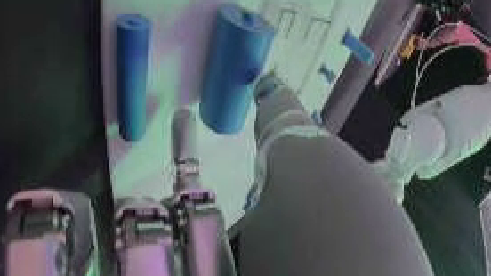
Check which of the thick cylinder at pixel <235, 68> and the thinner blue cylinder at pixel <132, 73> is farther from the camera.
=> thick cylinder
Distance of the thick cylinder at pixel <235, 68> relative to the thinner blue cylinder at pixel <132, 73> in inches? Round it. Digits only.
=> 2
Quick one: is the thick cylinder at pixel <235, 68> under 2.1 inches wide?
=> Yes
